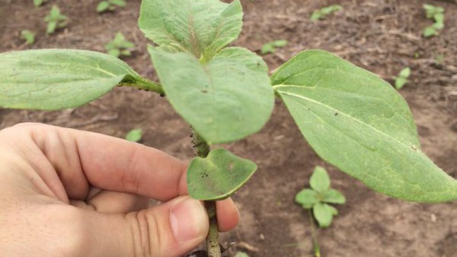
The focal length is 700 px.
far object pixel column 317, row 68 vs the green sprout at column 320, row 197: green sprout at column 320, row 197
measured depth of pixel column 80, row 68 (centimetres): 38.3
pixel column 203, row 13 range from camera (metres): 0.437
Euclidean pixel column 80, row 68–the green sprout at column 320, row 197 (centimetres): 39.7
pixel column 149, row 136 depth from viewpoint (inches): 32.9
